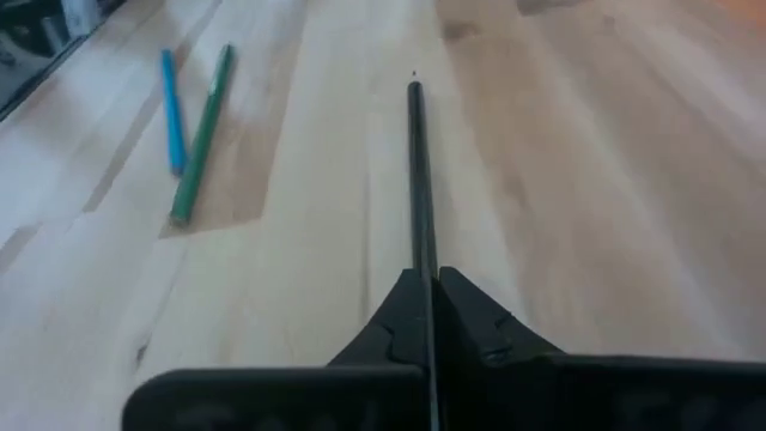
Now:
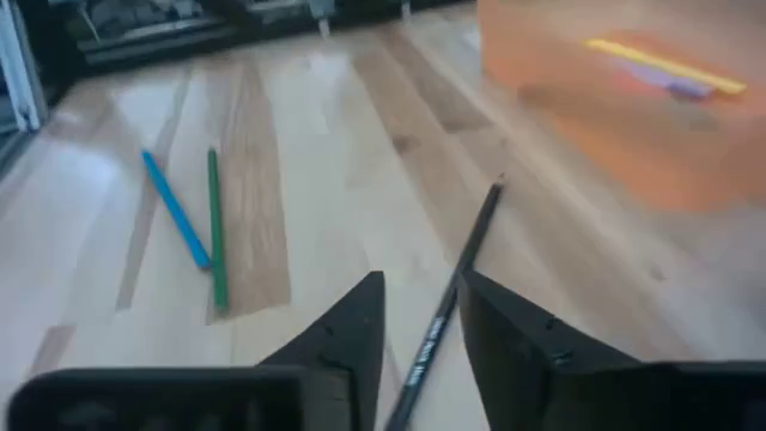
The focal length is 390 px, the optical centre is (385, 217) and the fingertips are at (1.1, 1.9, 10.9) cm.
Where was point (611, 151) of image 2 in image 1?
out of view
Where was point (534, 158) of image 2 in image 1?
[655, 40]
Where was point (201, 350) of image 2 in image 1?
[146, 269]
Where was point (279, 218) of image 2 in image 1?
[277, 122]
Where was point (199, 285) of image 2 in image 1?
[167, 190]
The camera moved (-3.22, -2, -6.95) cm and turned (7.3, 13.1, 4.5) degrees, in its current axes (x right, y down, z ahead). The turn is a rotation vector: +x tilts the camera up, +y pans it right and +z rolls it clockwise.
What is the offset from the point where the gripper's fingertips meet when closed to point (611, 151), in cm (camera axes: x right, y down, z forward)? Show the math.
Match in image 1: out of view, so can't triangulate
Depth by eye ≈ 26.2 cm
Right of the camera = (x - centre x) × depth / focal length = (611 - 385) × 26.2 / 390 = 15.2 cm
Down from the camera = (y - centre y) × depth / focal length = (151 - 217) × 26.2 / 390 = -4.4 cm
From the fingertips = (right, down, depth) - fingertips = (15.2, -4.4, 26.2) - (1.1, 1.9, 10.9) = (14.1, -6.3, 15.3) cm
Between the fingers? no
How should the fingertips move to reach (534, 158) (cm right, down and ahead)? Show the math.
Match in image 1: (655, 40)
Lens distortion: small
Corrected for the turn = (655, 40) rotated by (-7.3, -13.1, -4.5) degrees = (521, 99)
Disparity in y = 99 - 158 = -59 px
Pixels from centre = 99 - 217 = -118 px
Depth = (focal length × move down - pixels from centre × move ahead) / disparity = (390 × (-2) - (-118) × (-6.95)) / (-59) = (-780 - 820.1) / (-59) = -1600.1 / (-59) = 27.1 cm
Right of the camera = (x - centre x) × depth / focal length = (534 - 385) × 27.1 / 390 = 10.4 cm
Down from the camera = (y - centre y) × depth / focal length = (158 - 217) × 27.1 / 390 = -4.1 cm
From the fingertips = (right, down, depth) - fingertips = (10.4, -4.1, 27.1) - (1.1, 1.9, 10.9) = (9.3, -6.0, 16.2) cm
Between the fingers? no
